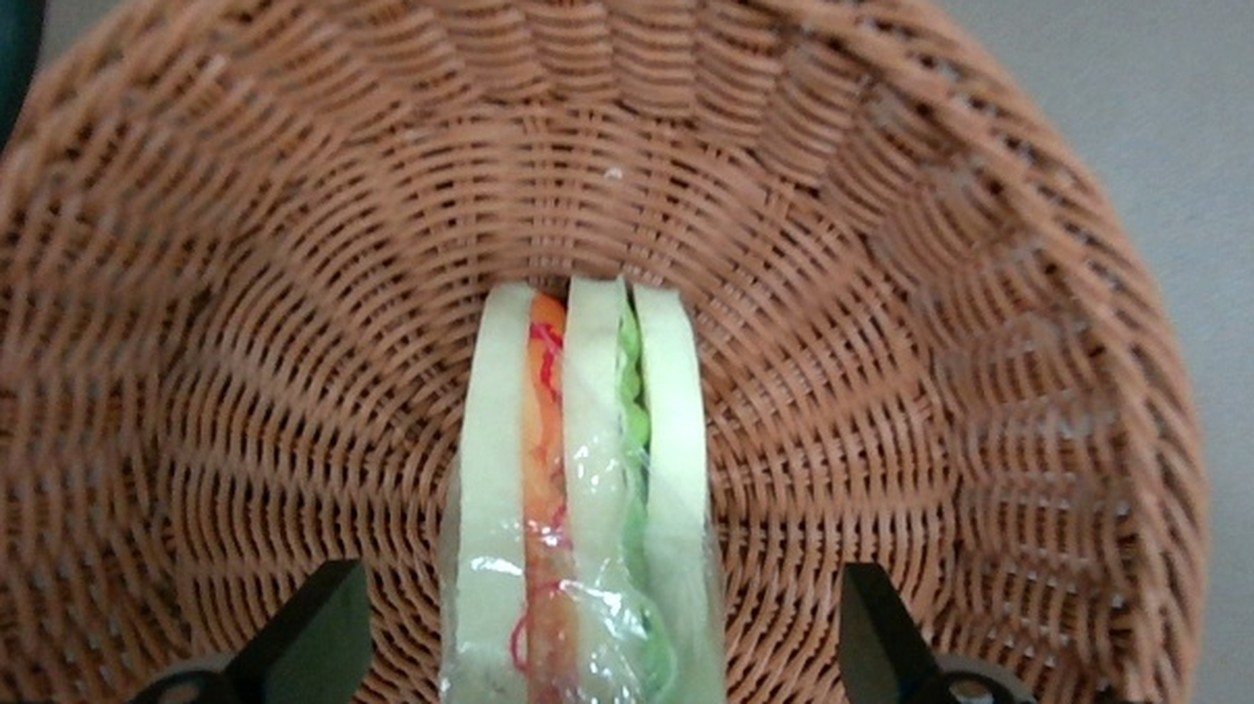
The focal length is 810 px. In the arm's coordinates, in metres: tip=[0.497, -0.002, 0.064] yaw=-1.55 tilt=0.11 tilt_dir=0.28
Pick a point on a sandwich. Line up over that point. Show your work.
Sandwich: pixel (582, 536)
Going straight down, the gripper lands at: (610, 574)
Offset right in the picture ~ -0.006 m
Offset up in the picture ~ 0.008 m
Picture right, in the arm's axes = (cos(yaw), sin(yaw)) = (cos(-1.55), sin(-1.55)) = (0.021, -1.000)
Picture up, in the arm's axes = (-sin(yaw), cos(yaw)) = (1.000, 0.021)
Move = offset right * picture right + offset up * picture up = -0.006 * (0.021, -1.000) + 0.008 * (1.000, 0.021) = (0.008, 0.006) m
Target = tip + move = (0.497, -0.002) + (0.008, 0.006) = (0.505, 0.004) m
Distance to move = sqrt(0.008**2 + 0.006**2) = 0.010 m
Lined up before moving (within 0.02 m)? 0.010 < 0.02, so yes
